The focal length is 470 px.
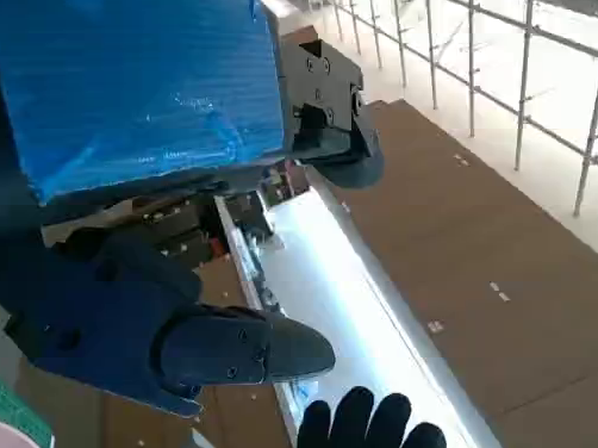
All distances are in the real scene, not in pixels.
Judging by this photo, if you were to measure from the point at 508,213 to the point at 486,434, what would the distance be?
1093mm

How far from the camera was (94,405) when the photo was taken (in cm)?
205.8

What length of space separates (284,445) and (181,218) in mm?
1848

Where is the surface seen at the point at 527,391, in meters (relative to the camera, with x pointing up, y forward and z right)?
(-0.585, 1.606, 0.797)

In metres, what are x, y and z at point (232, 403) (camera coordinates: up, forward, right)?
(-0.764, 1.951, -0.282)

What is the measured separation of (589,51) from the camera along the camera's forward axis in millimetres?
2447

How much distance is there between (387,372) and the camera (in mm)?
2325

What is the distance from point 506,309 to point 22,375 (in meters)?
1.869

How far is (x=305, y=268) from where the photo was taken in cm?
304.1

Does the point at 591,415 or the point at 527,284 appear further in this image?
the point at 527,284

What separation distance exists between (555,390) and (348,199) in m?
1.430

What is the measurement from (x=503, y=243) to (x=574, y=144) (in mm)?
1116

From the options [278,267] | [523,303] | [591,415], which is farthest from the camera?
[278,267]

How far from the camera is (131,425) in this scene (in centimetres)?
197.2

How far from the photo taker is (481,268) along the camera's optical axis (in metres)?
2.060

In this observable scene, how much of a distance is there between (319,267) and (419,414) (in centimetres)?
116.1

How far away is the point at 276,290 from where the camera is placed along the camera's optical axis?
9.694 feet

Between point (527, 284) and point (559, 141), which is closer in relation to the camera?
point (527, 284)

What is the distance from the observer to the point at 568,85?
8.949 feet

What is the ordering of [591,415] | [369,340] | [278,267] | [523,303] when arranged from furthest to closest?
1. [278,267]
2. [369,340]
3. [523,303]
4. [591,415]

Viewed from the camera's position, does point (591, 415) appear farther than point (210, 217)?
No

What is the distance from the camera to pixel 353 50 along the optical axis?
476.6 cm

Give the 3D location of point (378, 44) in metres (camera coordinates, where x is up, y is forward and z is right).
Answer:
(1.648, 4.380, 0.728)
